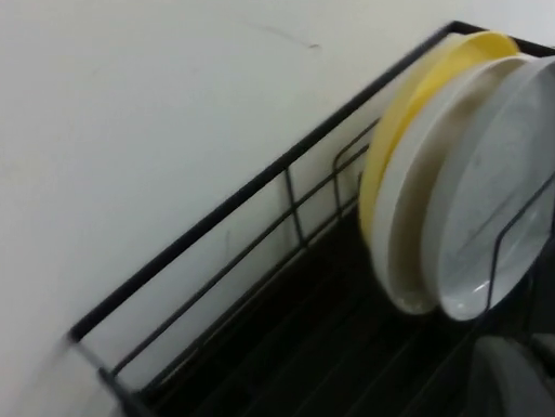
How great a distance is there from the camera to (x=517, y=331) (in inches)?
19.47

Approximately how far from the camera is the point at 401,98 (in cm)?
43.5

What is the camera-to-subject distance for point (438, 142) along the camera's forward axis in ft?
1.389

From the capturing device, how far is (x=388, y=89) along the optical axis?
552 mm

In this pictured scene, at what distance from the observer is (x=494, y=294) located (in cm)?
49.9

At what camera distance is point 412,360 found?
499 mm

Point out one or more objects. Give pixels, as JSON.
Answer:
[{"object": "grey plate", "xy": [510, 191]}, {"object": "rack", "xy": [245, 351]}]

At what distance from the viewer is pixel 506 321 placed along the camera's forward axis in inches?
19.84

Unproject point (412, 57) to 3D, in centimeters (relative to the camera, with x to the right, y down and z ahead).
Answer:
(11.3, -12.6, 55.5)

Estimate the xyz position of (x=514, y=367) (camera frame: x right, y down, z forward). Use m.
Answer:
(0.035, 0.024, 0.100)

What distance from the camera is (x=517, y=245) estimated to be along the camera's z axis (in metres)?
0.513
